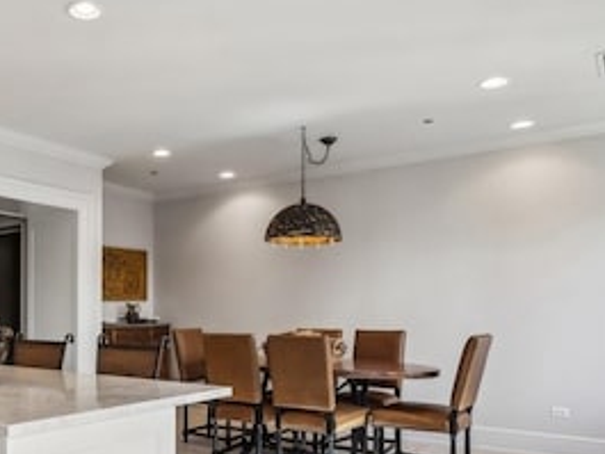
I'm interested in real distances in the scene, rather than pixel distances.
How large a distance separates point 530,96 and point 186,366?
3.18 meters

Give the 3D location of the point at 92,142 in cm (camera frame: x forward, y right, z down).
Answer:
(534, -180, -72)

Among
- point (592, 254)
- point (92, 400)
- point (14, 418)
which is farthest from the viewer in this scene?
point (592, 254)

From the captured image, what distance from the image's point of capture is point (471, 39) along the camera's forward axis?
381 cm

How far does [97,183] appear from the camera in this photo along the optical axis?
5.82 metres

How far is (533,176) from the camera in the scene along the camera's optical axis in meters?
5.88

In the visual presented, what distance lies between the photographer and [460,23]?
3.60 m

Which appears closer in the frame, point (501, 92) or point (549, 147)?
point (501, 92)

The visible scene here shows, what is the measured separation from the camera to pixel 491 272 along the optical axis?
591 centimetres

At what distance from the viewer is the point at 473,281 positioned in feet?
19.5

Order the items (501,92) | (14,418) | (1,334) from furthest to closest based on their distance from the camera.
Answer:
1. (501,92)
2. (1,334)
3. (14,418)

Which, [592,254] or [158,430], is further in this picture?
[592,254]

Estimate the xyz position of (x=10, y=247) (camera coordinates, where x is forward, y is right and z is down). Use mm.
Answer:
(6398, -3122, 193)

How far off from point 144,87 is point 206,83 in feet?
1.31

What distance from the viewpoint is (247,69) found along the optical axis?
4.01 metres

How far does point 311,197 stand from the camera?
22.3ft

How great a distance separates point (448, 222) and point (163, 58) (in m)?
3.29

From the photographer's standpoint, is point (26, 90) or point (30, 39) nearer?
point (30, 39)

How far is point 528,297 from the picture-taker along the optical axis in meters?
5.75

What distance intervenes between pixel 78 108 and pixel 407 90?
7.24 feet

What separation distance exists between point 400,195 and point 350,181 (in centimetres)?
52

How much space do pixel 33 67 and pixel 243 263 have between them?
3826 mm

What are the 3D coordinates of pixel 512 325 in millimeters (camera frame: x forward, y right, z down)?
(5778, 1681, 863)
